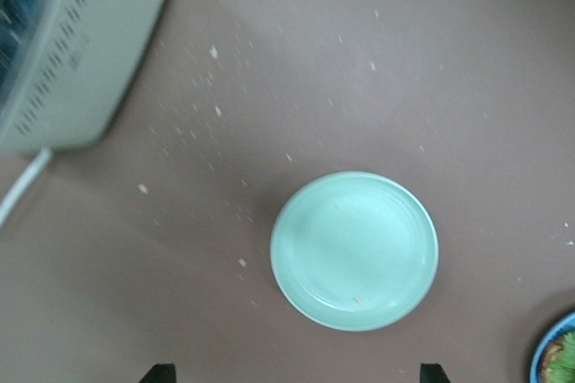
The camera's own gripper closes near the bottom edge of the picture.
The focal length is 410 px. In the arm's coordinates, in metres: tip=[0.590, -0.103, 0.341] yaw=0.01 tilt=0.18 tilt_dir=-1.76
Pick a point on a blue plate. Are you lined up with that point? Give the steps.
Blue plate: at (354, 243)
Spot straight below the gripper: (326, 195)
Gap right in the picture: about 0.033 m
Gap up in the picture: about -0.061 m
Picture right, in the arm's axes = (cos(yaw), sin(yaw)) = (cos(0.01), sin(0.01)) = (1.000, 0.010)
Picture up, in the arm's axes = (-sin(yaw), cos(yaw)) = (-0.010, 1.000)
Move = gap right * picture right + gap up * picture up = 0.033 * (1.000, 0.010) + (-0.061) * (-0.010, 1.000) = (0.034, -0.061) m
Target = tip + move = (0.590, -0.103) + (0.034, -0.061) = (0.624, -0.164) m
Distance to move = sqrt(0.034^2 + (-0.061)^2) = 0.070 m
Lined up (within 0.02 m)? 0.070 >= 0.02, so no
